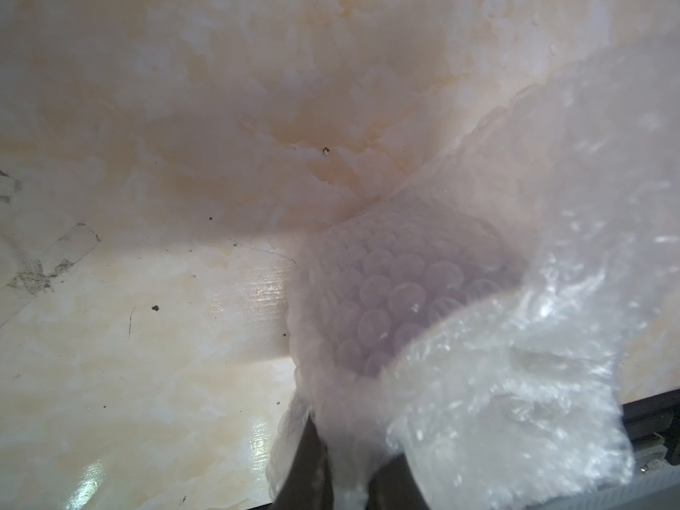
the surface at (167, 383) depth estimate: 16.8 cm
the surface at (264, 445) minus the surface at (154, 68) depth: 7.5 cm
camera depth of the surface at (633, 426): 27.0 cm
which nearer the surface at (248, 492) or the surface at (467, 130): The surface at (467, 130)
